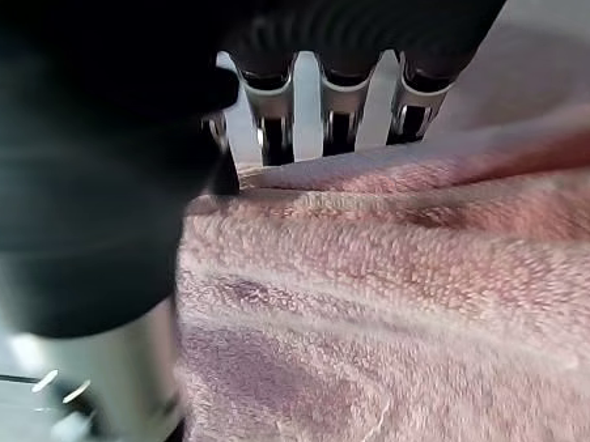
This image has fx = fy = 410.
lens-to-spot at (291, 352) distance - 17.8 cm
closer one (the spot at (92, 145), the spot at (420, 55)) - the spot at (92, 145)
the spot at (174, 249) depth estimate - 7.8 cm
